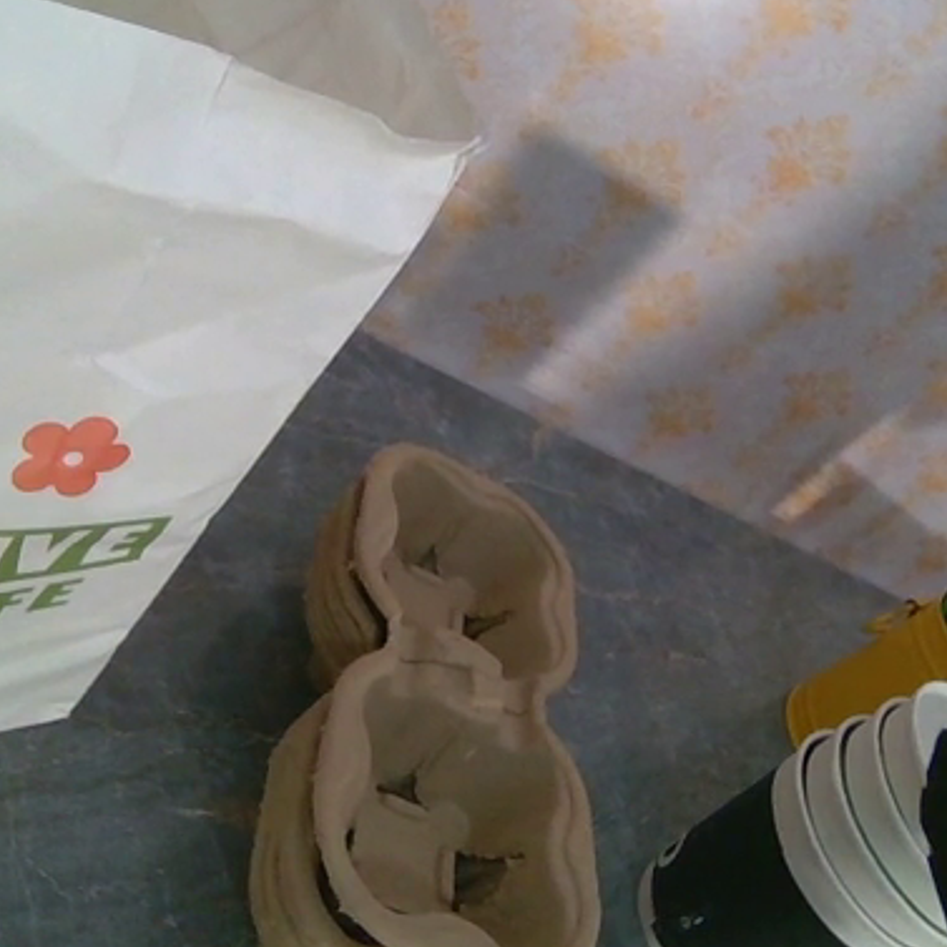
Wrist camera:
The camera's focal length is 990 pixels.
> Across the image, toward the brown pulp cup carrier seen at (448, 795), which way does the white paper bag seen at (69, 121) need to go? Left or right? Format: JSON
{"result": "right"}
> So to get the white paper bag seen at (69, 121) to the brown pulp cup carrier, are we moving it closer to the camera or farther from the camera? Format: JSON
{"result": "farther"}
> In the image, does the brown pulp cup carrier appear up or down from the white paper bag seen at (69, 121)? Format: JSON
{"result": "down"}
